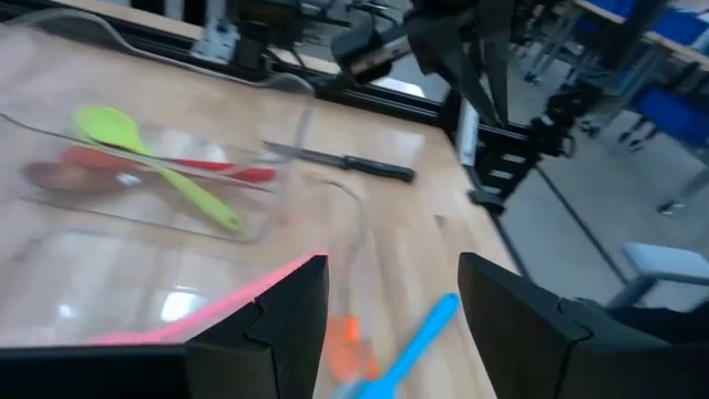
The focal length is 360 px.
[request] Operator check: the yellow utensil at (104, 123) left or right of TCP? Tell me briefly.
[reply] Left for the yellow utensil at (104, 123).
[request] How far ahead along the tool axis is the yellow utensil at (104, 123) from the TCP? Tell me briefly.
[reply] Approximately 27.0cm.
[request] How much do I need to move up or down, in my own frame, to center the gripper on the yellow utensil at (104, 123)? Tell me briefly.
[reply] Target offset 0.8cm up.
